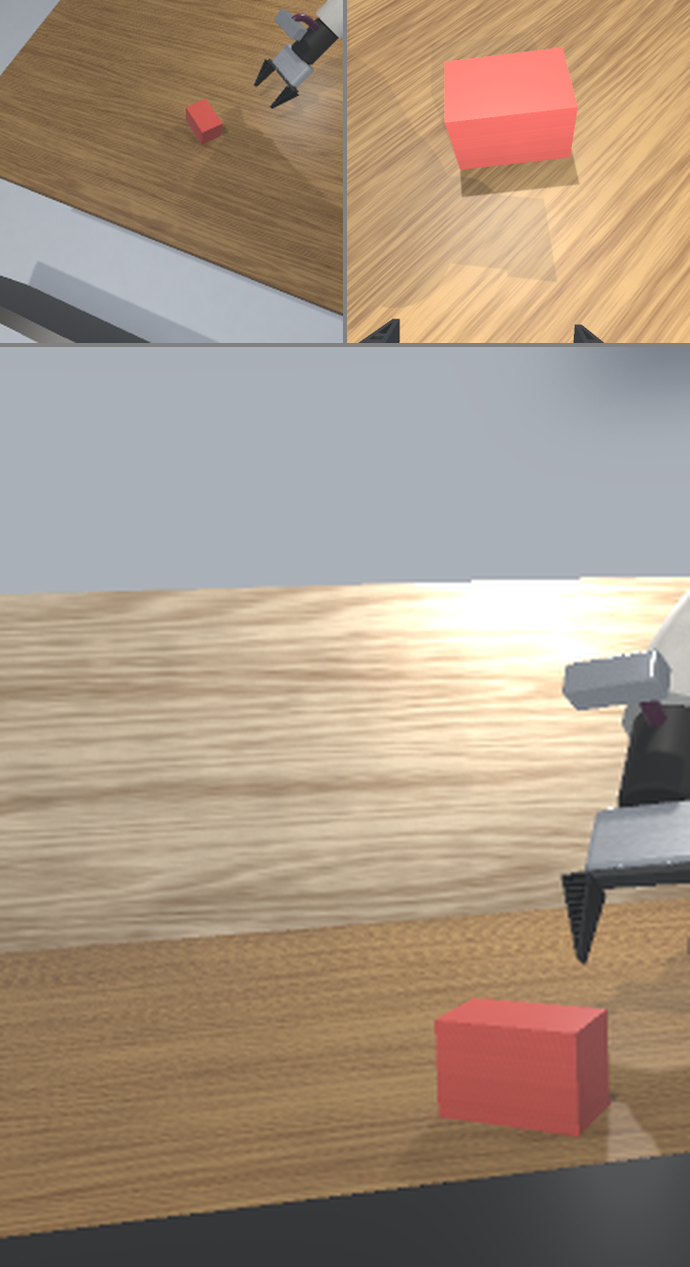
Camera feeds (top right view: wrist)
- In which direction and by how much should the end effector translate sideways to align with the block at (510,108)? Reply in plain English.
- The horizontal offset in the image from the tool tip to the block at (510,108) is 13 millimeters right.
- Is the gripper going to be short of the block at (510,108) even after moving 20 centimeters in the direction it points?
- nope
